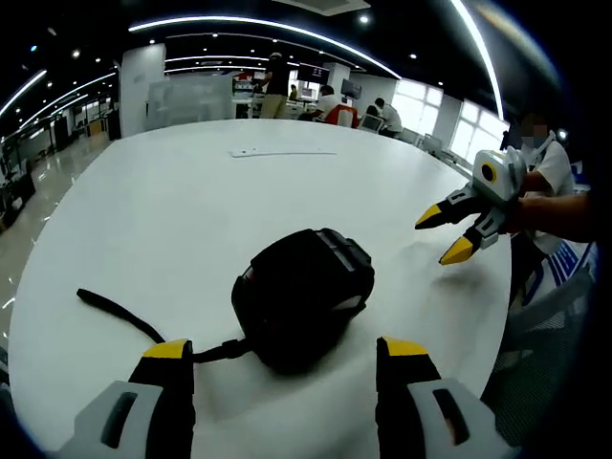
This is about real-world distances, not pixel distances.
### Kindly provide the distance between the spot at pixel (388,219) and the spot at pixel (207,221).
~25.2 centimetres

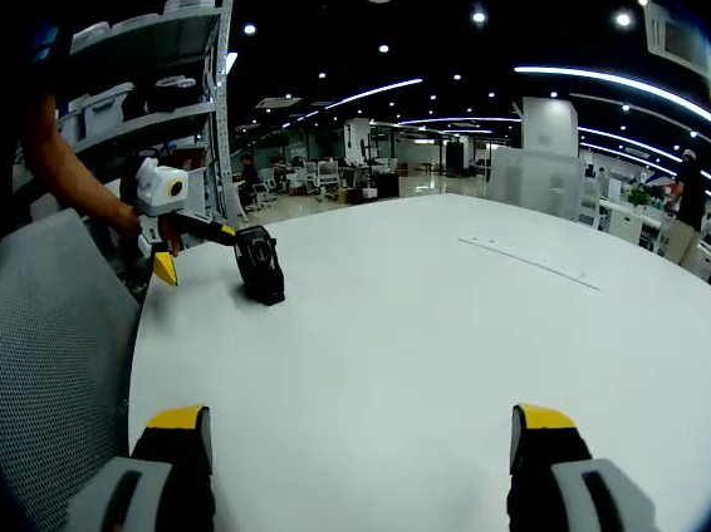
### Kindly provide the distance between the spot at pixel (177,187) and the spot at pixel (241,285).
~18.0 centimetres

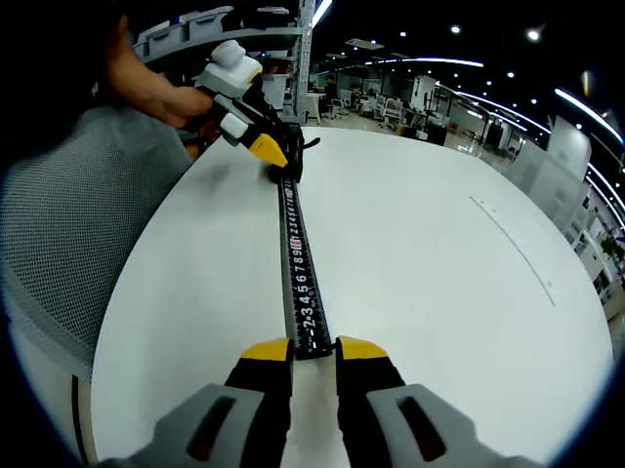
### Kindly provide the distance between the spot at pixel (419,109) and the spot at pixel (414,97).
~49.5 centimetres

